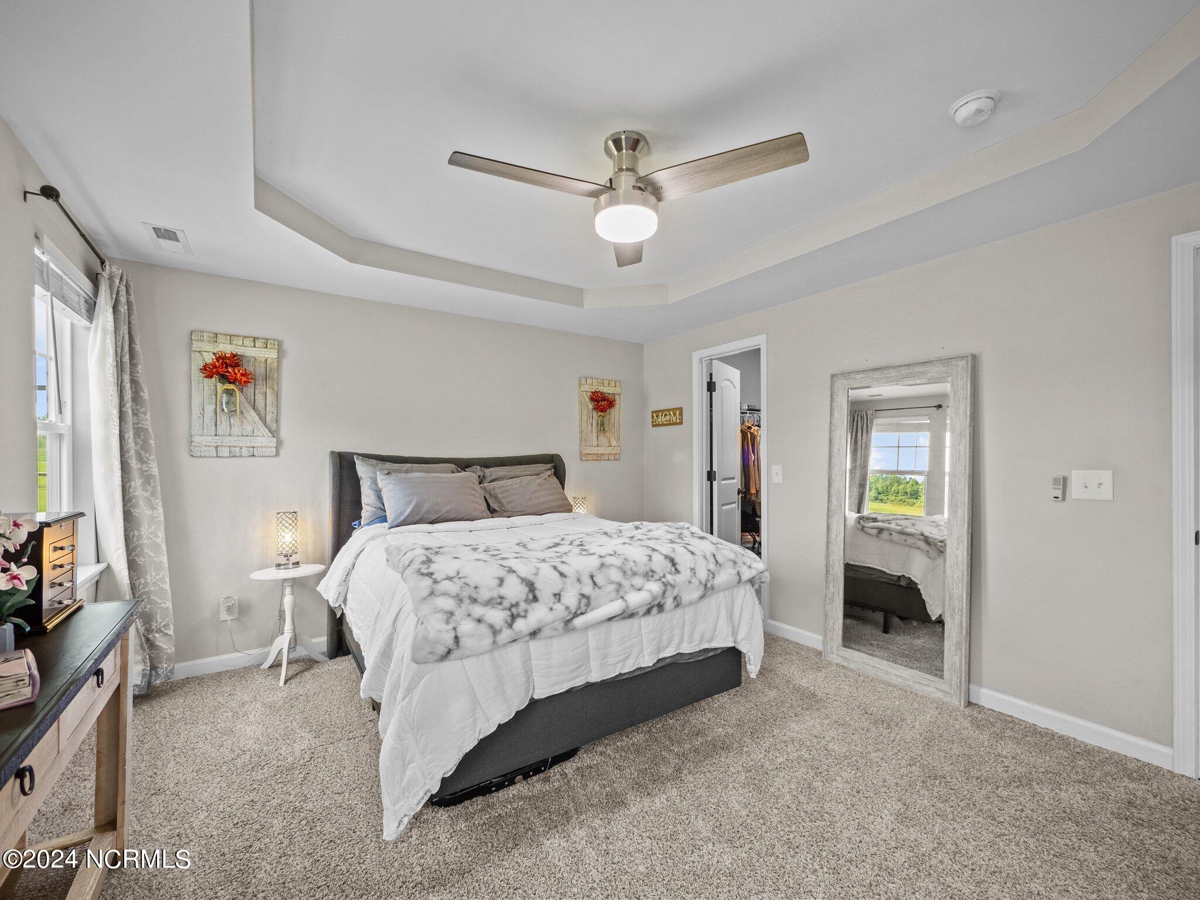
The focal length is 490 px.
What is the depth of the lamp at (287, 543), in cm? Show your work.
Opposite edges: (285, 511), (287, 568)
Real span: about 34.2 cm
Apparent span = sqrt((287 - 285)^2 + (568 - 511)^2) = 57 px
Distance = focal length * real span / apparent span = 490 * 34.2 / 57 = 294.0 cm
